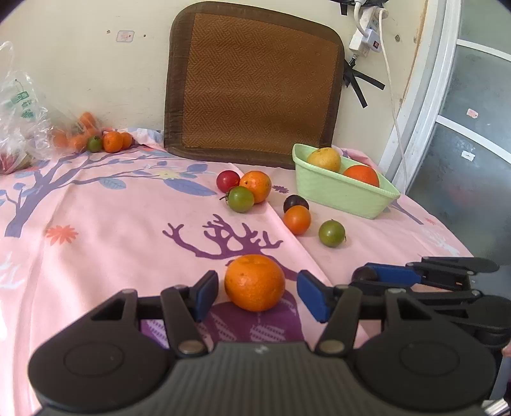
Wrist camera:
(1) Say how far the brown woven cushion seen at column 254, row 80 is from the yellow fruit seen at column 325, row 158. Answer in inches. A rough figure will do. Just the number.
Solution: 9
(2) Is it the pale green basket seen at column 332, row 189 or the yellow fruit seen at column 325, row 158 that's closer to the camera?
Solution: pale green basket
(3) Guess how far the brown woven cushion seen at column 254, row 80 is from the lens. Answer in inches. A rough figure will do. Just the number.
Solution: 17
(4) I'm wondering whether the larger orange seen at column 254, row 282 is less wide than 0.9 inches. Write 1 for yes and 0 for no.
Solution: 0
